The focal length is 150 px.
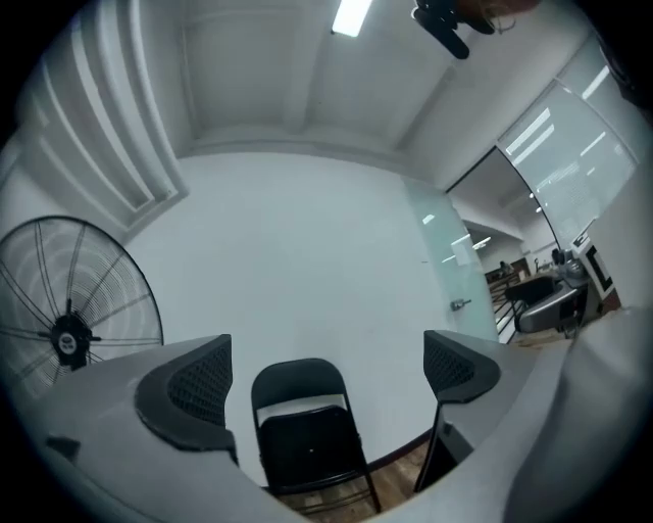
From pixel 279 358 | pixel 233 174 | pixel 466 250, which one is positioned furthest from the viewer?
pixel 466 250

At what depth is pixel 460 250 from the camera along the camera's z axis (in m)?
1.336

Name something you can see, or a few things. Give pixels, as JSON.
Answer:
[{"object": "chair", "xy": [305, 430]}]

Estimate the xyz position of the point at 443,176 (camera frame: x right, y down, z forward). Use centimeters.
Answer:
(154.8, -116.0, 166.9)

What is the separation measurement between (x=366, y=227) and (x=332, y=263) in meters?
0.422

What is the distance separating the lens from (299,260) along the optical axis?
900mm

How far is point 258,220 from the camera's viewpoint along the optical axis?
931 mm

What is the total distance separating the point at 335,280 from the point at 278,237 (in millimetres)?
437

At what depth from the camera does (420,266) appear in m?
1.145

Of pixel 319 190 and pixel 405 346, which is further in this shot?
pixel 319 190

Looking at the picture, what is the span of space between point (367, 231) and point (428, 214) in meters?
0.836

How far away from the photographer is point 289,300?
800 millimetres

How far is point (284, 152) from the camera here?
146.8 cm

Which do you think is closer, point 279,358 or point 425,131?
point 279,358

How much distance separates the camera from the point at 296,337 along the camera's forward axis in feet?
2.416

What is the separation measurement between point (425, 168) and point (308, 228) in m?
2.160

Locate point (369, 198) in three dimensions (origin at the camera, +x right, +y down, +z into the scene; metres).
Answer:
(0.352, -0.547, 1.273)

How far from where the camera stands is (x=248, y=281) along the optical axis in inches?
30.67
